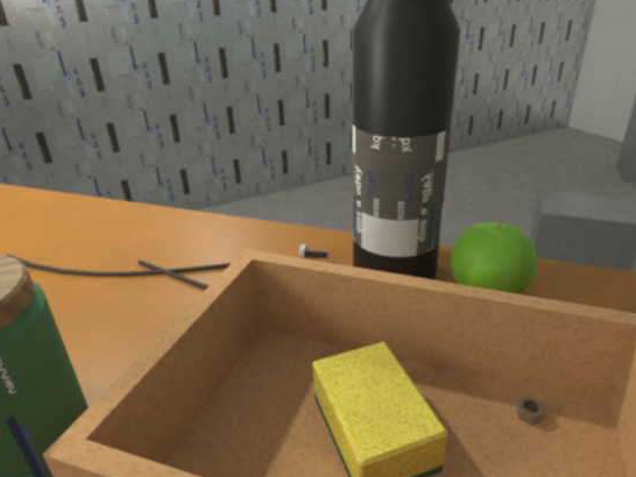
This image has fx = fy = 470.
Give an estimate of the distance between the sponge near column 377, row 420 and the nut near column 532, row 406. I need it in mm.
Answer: roughly 122 mm
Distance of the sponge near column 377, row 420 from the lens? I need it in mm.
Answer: Maybe 281 mm.
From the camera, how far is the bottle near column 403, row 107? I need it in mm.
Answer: It's about 372 mm away.
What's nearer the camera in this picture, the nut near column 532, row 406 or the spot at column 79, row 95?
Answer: Going with the nut near column 532, row 406.
